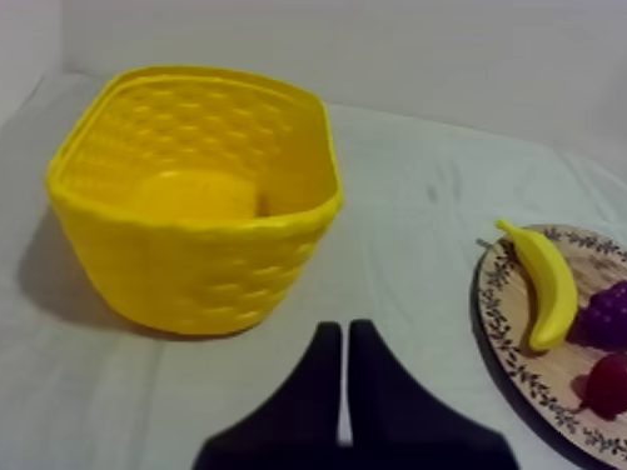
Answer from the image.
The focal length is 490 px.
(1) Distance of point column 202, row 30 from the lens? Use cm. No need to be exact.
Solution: From where the picture was taken, point column 202, row 30 is about 62cm away.
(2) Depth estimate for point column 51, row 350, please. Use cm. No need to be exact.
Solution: Point column 51, row 350 is at a depth of 30cm.
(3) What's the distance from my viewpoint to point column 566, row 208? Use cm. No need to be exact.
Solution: Seen from the camera, point column 566, row 208 lies at a depth of 58cm.
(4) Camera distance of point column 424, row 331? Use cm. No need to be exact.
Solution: The distance from the camera to point column 424, row 331 is 38cm.
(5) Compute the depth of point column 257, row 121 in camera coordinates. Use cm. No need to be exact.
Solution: Point column 257, row 121 appears at a camera distance of 46cm.
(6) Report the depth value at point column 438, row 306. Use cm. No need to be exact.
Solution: The camera is separated from point column 438, row 306 by 40cm.
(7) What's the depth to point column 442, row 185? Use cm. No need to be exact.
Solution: Point column 442, row 185 sits 56cm from the camera.
